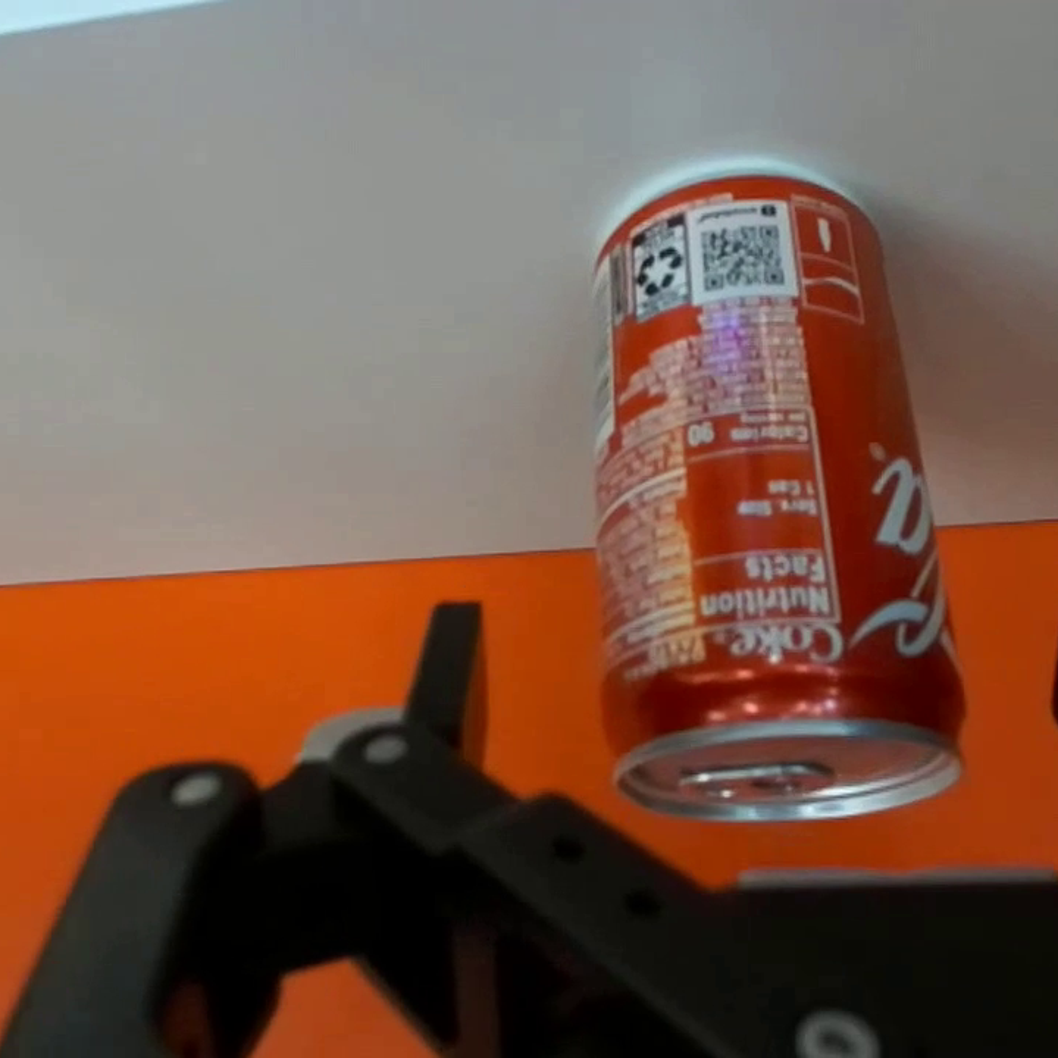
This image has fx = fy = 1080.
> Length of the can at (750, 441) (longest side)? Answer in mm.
It's about 116 mm long.
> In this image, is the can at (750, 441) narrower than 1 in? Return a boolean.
False
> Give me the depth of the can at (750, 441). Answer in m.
It's roughly 0.174 m from the lens.
